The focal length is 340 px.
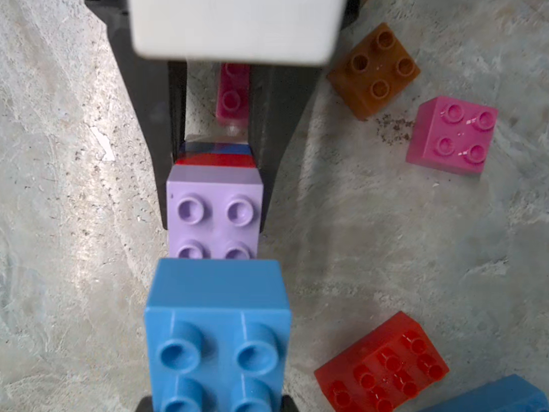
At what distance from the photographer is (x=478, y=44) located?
213 millimetres

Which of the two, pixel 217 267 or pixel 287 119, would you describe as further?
pixel 287 119

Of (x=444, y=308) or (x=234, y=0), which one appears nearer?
(x=234, y=0)

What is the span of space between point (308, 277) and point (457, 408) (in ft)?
0.355

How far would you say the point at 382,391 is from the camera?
197 millimetres

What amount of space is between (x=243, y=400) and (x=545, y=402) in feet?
0.680

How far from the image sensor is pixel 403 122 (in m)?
0.210

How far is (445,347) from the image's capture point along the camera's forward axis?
8.65 inches

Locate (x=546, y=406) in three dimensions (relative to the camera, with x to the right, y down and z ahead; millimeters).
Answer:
(140, 100, 204)

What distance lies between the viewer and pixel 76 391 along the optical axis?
0.198 metres

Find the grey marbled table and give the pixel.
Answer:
(44,184)

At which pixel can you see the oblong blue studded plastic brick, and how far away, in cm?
(216,299), 7.7 cm

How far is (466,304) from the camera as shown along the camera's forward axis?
0.220 metres

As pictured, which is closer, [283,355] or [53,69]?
[283,355]

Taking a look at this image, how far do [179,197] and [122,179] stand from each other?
98 mm

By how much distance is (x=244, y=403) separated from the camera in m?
0.076

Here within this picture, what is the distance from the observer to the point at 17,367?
0.193 m

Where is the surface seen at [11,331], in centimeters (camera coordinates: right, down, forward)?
(-17.2, 7.7, 19.1)

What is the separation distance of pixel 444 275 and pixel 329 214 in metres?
0.074
